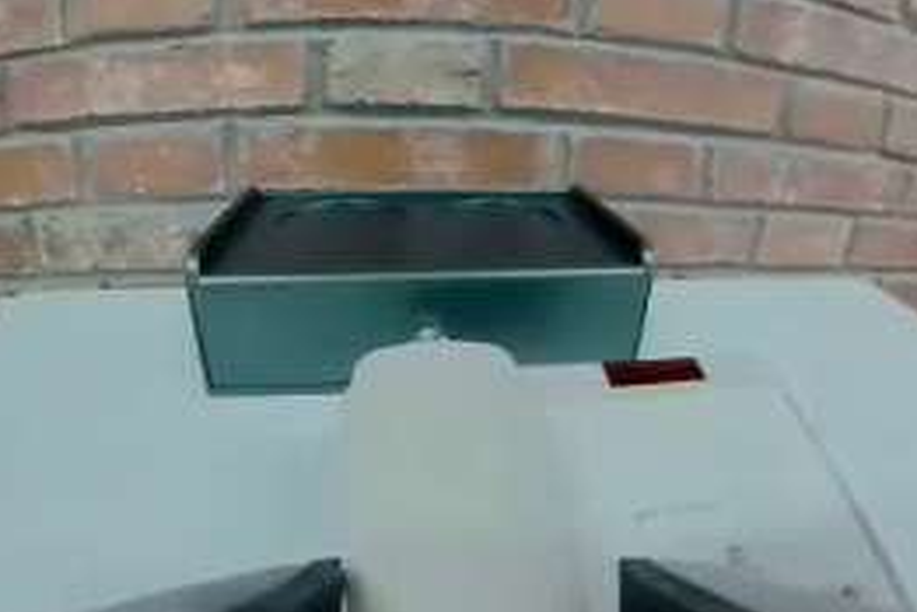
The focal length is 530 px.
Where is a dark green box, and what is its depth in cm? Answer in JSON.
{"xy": [414, 288], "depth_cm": 25.8}
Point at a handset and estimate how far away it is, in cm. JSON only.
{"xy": [463, 498], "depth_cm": 11.3}
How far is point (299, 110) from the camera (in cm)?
34.6
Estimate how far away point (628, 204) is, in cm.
41.2
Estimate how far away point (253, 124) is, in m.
0.34
